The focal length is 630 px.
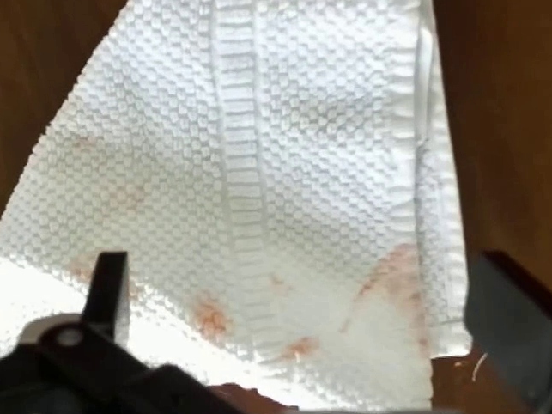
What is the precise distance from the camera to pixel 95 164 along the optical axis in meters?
0.25

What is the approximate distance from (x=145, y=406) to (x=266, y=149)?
0.572 feet

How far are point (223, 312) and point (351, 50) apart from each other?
4.54 inches

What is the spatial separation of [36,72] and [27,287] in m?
0.09

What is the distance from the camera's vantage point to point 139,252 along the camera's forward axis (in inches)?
9.99

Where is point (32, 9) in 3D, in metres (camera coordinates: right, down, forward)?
(-0.102, -0.084, 0.253)

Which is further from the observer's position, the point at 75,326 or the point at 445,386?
the point at 445,386

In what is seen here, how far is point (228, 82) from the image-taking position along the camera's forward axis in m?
0.25

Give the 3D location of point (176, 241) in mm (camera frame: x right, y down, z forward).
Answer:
(-41, 14, 258)

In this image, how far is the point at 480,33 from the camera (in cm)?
25.0

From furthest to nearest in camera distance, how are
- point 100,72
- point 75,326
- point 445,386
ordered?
point 445,386 → point 100,72 → point 75,326

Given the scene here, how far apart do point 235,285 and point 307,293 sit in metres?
0.03

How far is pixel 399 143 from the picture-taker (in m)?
0.25

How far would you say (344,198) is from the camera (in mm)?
257

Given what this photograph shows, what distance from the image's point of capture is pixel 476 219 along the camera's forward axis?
0.27 metres

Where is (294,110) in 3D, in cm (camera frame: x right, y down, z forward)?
(0.7, -3.8, 25.1)

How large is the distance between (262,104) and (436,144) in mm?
69

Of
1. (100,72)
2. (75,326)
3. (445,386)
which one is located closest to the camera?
(75,326)

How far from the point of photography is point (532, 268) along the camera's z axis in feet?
0.89

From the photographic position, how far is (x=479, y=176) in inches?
10.36

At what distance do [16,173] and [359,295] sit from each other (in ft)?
0.52

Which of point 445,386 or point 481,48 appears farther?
point 445,386

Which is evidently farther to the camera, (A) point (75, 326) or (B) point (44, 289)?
(B) point (44, 289)
